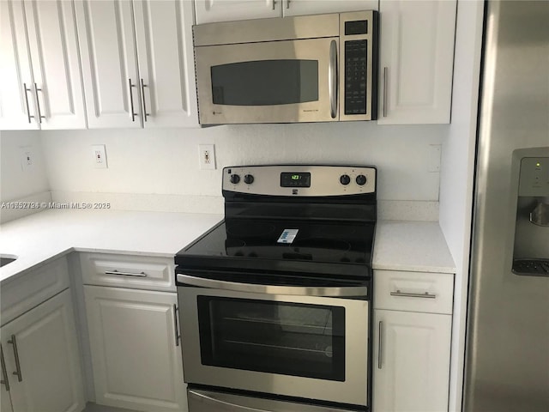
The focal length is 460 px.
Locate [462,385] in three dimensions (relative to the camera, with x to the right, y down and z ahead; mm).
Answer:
(628, 600, 1535)

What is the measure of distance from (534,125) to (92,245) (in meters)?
1.70

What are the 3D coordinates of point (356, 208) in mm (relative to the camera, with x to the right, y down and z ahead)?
(374, 10, 2098)

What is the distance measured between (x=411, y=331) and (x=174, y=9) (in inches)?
62.7

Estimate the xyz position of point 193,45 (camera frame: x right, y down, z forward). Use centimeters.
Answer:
(-34, -67, 192)

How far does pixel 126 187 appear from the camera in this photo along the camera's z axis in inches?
99.9

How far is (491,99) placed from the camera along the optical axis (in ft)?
4.23

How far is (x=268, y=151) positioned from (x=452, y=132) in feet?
2.90

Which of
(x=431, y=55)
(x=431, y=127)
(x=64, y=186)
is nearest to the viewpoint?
(x=431, y=55)

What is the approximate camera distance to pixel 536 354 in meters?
1.42

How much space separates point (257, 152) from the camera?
2.29m

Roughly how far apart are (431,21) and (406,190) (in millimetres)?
765

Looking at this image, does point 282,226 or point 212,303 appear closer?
point 212,303

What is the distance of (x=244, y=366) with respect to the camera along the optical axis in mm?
1810

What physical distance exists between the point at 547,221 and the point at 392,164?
88cm

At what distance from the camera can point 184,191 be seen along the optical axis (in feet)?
8.02

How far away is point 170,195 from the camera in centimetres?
246

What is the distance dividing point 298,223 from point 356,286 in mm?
621

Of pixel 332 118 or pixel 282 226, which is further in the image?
pixel 282 226

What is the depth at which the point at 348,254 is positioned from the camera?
1.73 metres

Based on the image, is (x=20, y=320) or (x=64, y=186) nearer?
(x=20, y=320)

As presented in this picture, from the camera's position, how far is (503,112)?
1280 mm

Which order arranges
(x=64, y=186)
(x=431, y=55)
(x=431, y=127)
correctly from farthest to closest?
(x=64, y=186), (x=431, y=127), (x=431, y=55)
